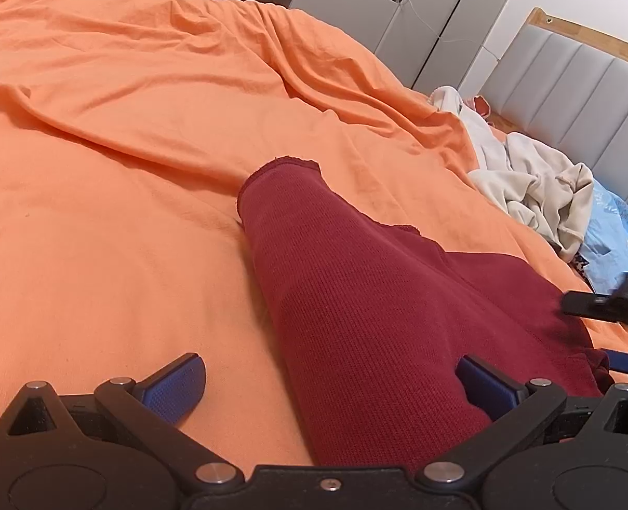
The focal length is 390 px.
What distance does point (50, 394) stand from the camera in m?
0.08

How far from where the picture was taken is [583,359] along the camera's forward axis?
195mm

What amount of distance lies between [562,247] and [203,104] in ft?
1.97

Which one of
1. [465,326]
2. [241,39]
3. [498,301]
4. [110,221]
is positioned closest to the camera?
[465,326]

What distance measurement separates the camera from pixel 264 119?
482mm

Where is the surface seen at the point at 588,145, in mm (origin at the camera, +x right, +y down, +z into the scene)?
(829, -344, 933)

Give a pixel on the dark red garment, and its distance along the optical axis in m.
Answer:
(378, 304), 0.150 m

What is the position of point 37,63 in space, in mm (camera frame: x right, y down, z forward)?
(-357, -247, 357)

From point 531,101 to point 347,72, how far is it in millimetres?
830

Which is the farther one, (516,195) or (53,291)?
(516,195)

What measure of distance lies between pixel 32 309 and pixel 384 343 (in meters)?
0.15

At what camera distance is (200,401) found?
0.485 feet

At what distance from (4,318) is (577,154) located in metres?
1.31

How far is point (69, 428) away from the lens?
0.07 meters

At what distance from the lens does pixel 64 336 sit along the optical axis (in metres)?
0.14

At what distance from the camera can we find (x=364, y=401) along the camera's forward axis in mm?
124

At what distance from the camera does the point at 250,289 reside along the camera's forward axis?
22.1 centimetres

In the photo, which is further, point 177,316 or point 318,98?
point 318,98

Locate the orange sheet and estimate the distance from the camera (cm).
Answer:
[93,232], 20.4 cm
